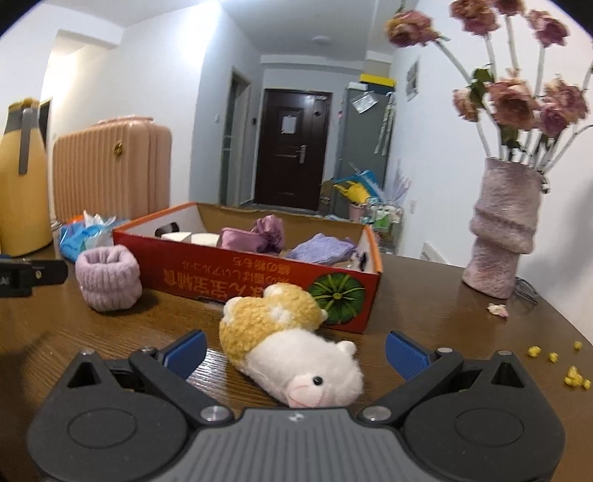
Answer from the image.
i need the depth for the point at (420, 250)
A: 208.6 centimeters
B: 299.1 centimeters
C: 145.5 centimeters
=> C
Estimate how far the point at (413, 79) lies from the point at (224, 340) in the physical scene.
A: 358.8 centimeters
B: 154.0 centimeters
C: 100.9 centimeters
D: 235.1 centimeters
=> D
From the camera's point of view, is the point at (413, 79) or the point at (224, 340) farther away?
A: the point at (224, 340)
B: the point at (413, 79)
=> B
